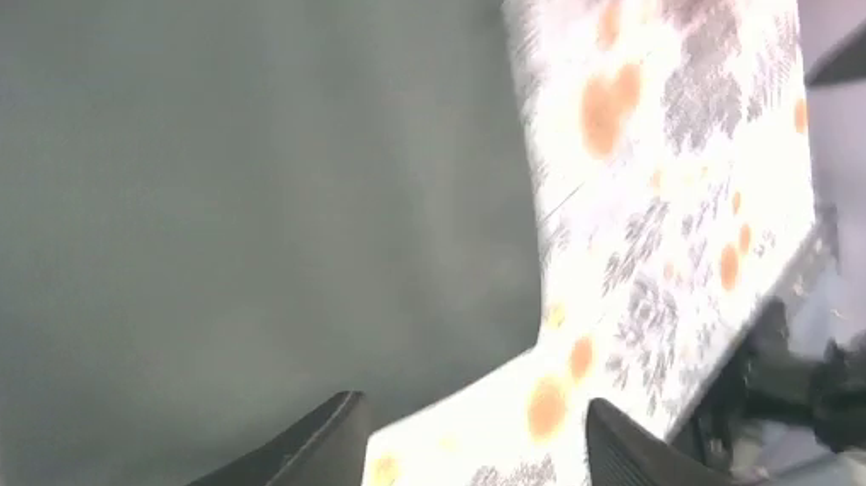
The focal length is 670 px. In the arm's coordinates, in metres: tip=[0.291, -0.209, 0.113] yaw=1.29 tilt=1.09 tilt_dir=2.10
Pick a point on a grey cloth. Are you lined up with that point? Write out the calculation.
Grey cloth: at (239, 196)
Going straight down, the gripper lands at: (202, 347)
Offset right in the image ≈ 0.017 m
Offset up in the image ≈ 0.047 m
Image right, in the arm's axes = (cos(yaw), sin(yaw)) = (cos(1.29), sin(1.29)) = (0.277, 0.961)
Image up, in the arm's axes = (-sin(yaw), cos(yaw)) = (-0.961, 0.277)
Move = offset right × image right + offset up × image up = 0.017 × (0.277, 0.961) + 0.047 × (-0.961, 0.277) = (-0.040, 0.029) m
Goal = tip + move = (0.291, -0.209) + (-0.040, 0.029) = (0.251, -0.180) m
Length of the move = √((-0.040)² + 0.029²) = 0.049 m
Lined up (within 0.02 m)? 0.049 ≥ 0.02, so no
